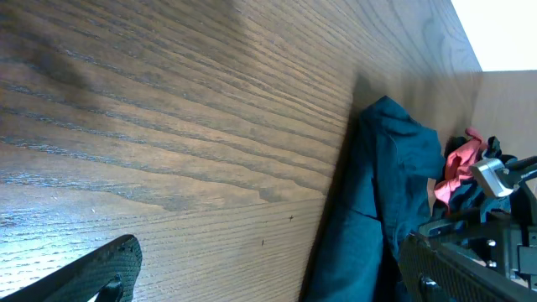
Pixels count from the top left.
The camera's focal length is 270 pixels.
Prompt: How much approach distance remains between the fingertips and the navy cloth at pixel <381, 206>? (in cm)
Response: Estimated 16.1 centimetres.

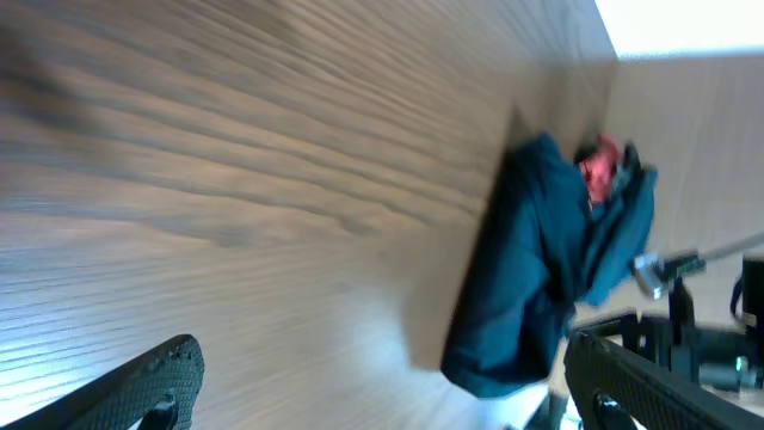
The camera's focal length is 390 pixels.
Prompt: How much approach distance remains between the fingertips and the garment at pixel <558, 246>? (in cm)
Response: Estimated 28.8 centimetres.

